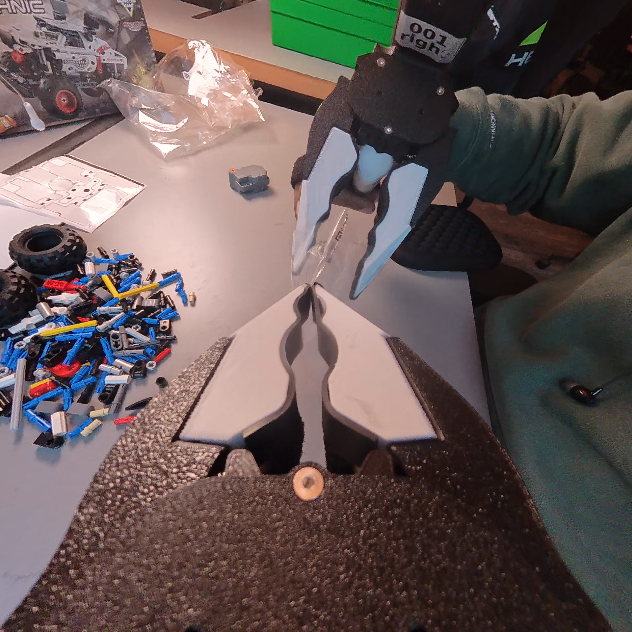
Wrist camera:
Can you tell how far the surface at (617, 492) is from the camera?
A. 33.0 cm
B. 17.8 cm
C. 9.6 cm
B
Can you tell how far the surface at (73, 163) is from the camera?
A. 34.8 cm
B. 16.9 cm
A
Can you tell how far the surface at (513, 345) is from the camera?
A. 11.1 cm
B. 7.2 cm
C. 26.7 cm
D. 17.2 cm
C
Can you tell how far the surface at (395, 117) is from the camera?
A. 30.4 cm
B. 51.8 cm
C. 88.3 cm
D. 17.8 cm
D
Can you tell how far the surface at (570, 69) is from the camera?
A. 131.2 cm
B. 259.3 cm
B
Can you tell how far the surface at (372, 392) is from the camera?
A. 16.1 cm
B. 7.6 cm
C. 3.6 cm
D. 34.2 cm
B
